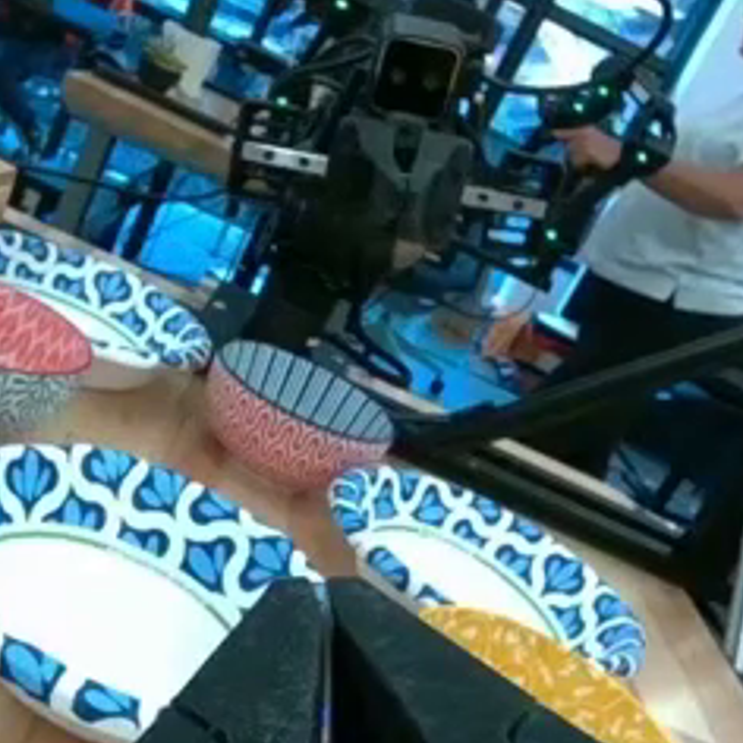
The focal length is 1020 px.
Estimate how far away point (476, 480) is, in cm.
80.1
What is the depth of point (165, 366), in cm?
66.3
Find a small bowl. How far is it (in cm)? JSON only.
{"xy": [297, 423], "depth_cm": 59.0}
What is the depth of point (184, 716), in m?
0.072
